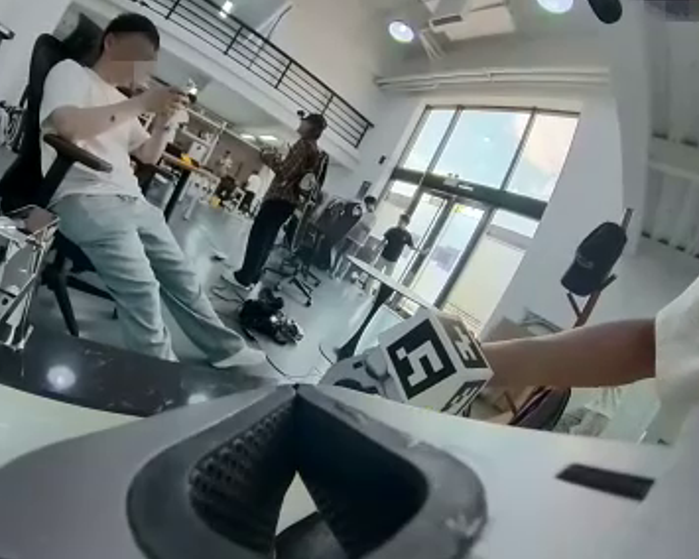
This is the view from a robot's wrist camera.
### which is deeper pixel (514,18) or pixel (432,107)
Pixel (432,107), I'd say.

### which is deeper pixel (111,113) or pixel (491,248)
Pixel (491,248), I'd say.

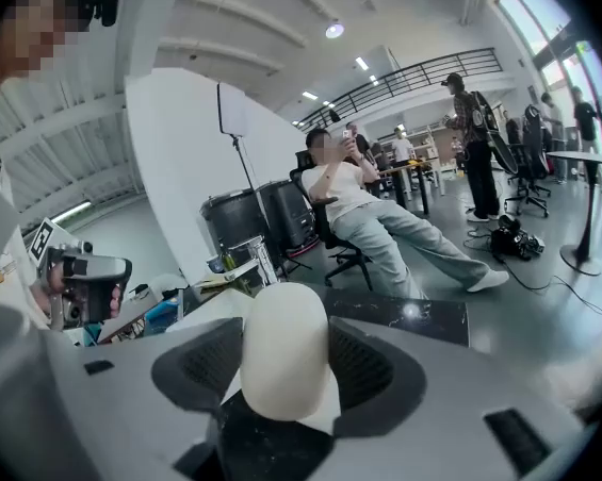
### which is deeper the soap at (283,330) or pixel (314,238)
Pixel (314,238), I'd say.

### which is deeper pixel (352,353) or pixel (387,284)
Pixel (387,284), I'd say.

